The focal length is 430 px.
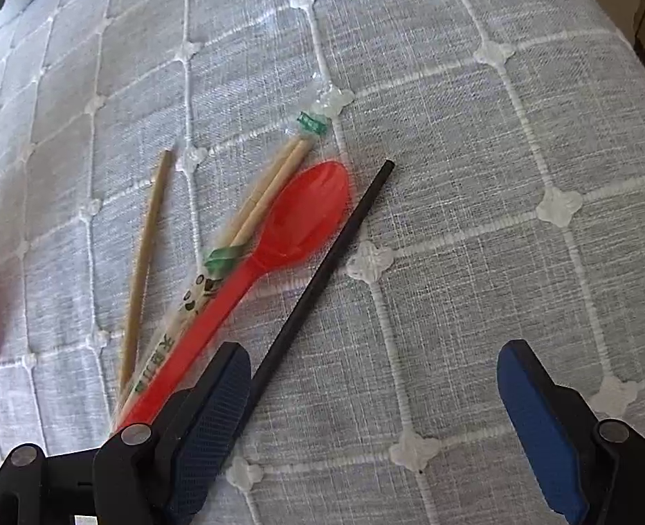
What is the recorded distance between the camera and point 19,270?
22.6cm

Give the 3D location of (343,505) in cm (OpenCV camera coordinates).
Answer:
(0.5, 9.1, 14.1)

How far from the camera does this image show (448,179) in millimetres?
148

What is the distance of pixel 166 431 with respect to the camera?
0.08 m

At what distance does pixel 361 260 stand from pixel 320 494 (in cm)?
9.1

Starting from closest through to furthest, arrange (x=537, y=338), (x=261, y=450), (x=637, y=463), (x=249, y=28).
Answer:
(x=637, y=463) → (x=537, y=338) → (x=261, y=450) → (x=249, y=28)

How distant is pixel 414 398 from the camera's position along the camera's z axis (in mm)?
140

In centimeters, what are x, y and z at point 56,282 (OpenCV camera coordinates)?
(-15.4, 1.3, 21.1)

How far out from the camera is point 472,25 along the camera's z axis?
0.503ft

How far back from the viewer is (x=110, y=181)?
20.7cm

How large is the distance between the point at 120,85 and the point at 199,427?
21.4cm

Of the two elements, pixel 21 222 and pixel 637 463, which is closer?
pixel 637 463

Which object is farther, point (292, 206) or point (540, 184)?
point (292, 206)

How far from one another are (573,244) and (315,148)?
106mm

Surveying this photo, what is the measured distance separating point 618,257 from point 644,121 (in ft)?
0.19

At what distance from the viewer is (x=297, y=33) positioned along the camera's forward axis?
18.2cm

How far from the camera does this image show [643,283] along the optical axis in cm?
11.7
